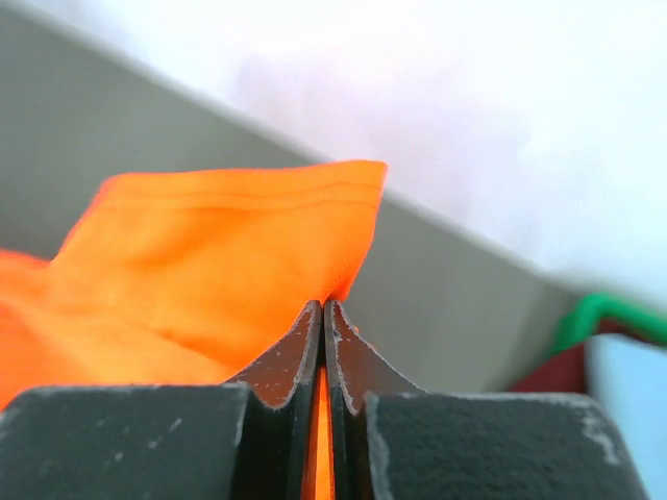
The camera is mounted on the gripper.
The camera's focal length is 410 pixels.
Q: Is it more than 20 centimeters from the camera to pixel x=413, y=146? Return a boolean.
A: True
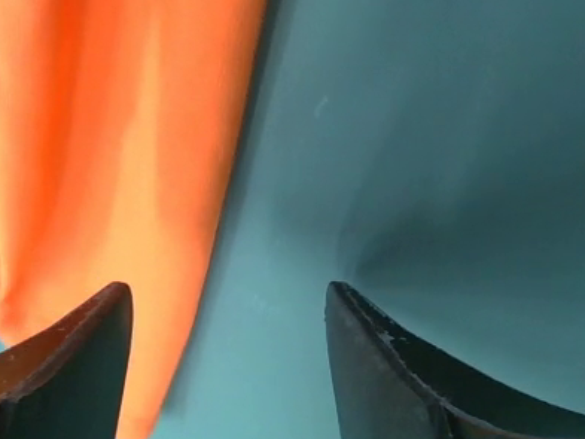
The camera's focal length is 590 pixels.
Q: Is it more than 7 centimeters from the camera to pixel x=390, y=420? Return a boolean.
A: True
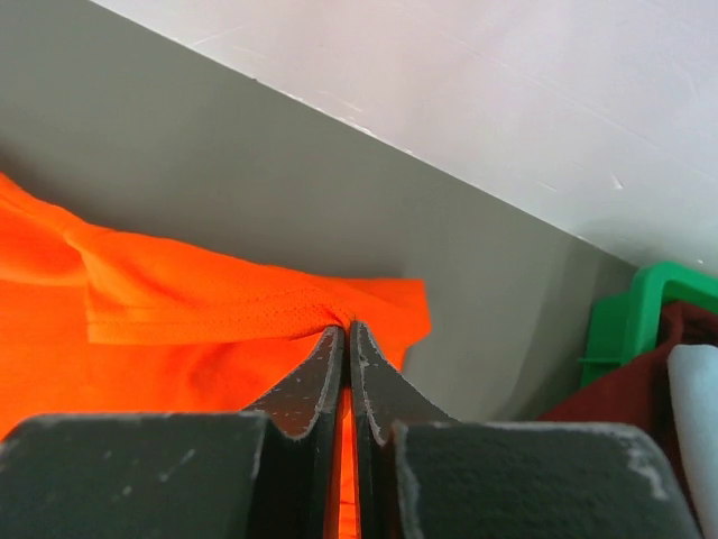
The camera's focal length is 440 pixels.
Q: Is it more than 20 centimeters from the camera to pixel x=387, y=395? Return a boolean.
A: False
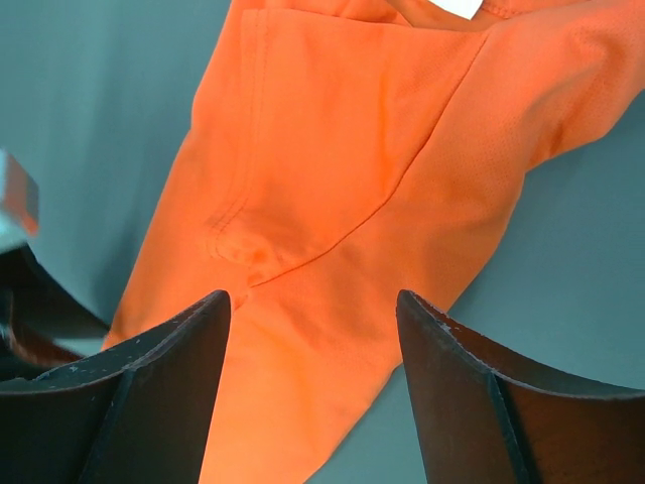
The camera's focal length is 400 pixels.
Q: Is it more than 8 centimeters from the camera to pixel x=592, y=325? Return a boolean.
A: True
